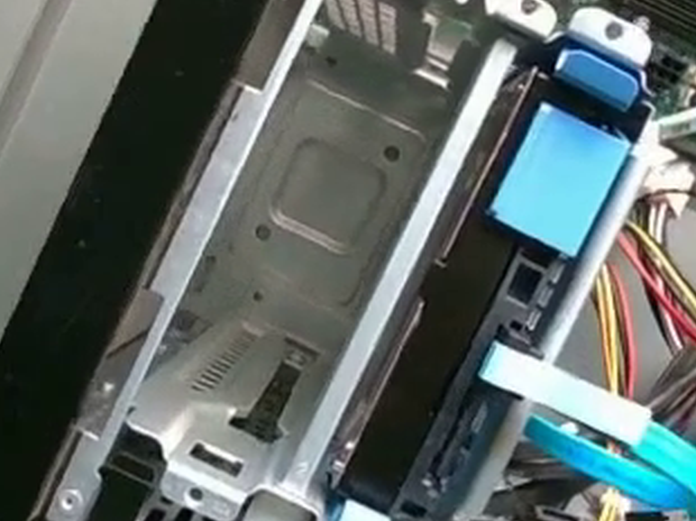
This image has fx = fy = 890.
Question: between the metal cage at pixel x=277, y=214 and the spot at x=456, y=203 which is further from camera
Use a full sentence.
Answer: Between the metal cage at pixel x=277, y=214 and the spot at x=456, y=203, the more distant from the lens is the metal cage at pixel x=277, y=214.

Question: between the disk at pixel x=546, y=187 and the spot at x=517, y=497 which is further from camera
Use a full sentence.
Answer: Between the disk at pixel x=546, y=187 and the spot at x=517, y=497, the more distant from the lens is the spot at x=517, y=497.

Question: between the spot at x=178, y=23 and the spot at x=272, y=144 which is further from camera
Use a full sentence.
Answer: Between the spot at x=178, y=23 and the spot at x=272, y=144, the more distant from the lens is the spot at x=272, y=144.

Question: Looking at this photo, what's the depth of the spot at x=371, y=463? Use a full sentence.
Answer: The camera is separated from the spot at x=371, y=463 by 19.1 cm.

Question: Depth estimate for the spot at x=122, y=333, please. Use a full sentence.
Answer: The distance from the camera to the spot at x=122, y=333 is 17.3 cm.

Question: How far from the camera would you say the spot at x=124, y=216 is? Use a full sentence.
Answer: From the viewpoint of this photo, the spot at x=124, y=216 is 16.8 cm away.

